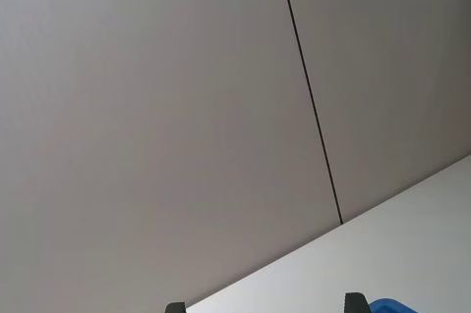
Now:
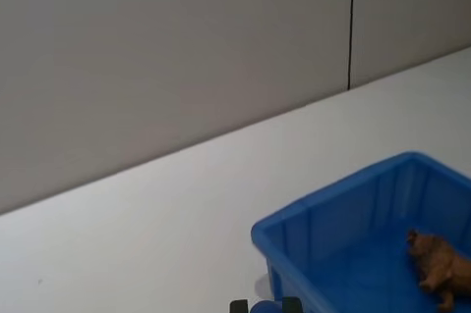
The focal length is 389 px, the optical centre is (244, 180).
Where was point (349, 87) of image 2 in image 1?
[342, 222]
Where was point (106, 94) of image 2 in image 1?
[104, 270]
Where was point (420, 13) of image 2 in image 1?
[394, 145]
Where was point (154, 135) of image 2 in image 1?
[153, 300]
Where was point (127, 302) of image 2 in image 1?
out of view
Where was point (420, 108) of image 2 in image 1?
[410, 235]
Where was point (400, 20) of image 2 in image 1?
[376, 154]
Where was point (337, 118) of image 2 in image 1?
[330, 257]
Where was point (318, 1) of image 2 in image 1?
[291, 155]
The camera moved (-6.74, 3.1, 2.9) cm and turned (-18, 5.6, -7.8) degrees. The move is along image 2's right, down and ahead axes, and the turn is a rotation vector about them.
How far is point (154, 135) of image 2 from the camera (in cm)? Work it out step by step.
Match in image 1: (153, 300)
Lens distortion: small
With the camera's turn undone = (153, 300) rotated by (18, -5.6, 7.8) degrees = (109, 160)
Shift in x = 109 − 154 = -45 px
Pixels from centre = 109 − 244 = -135 px
Depth = (focal length × move right − pixels from centre × move ahead) ÷ shift = (389 × (-6.74) − (-135) × 2.9) ÷ (-45) = (-2621.86 − (-391.5)) ÷ (-45) = -2230.36 ÷ (-45) = 49.6 cm
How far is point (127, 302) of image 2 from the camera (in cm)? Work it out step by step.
Match in image 1: out of view, so can't triangulate
Depth by eye ≈ 31.8 cm
